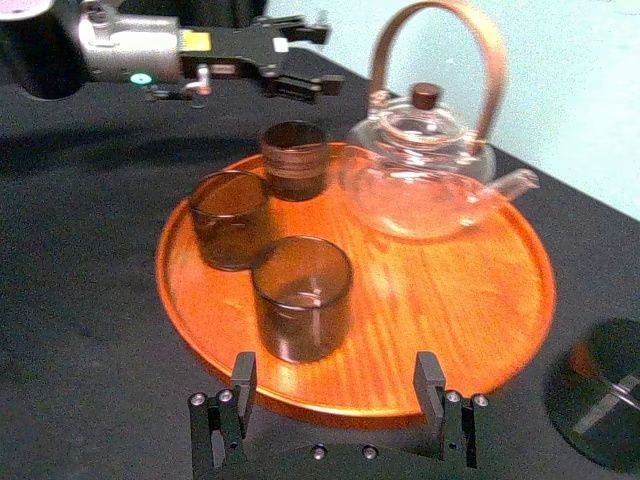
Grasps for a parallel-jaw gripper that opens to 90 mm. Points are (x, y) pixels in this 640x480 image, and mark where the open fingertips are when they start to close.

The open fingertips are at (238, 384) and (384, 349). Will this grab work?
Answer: No

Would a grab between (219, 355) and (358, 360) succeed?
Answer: No

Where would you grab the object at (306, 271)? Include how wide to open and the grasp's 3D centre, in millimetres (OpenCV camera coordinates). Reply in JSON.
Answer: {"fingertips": [[238, 299], [365, 296]], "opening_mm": 87, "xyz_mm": [-13, 35, 269]}

